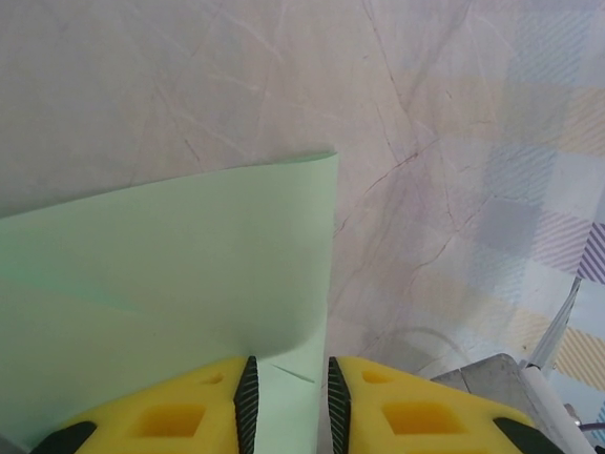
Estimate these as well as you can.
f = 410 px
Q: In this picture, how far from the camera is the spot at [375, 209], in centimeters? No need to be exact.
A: Estimated at 12 cm.
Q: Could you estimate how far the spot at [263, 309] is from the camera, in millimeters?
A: 93 mm.
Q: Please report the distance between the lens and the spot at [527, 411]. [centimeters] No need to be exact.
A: 10 cm or so.
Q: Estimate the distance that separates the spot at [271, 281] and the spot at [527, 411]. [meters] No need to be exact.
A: Straight line: 0.07 m.
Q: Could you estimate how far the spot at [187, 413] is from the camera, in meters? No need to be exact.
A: Approximately 0.07 m.
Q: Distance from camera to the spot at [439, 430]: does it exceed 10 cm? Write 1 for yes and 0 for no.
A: 0
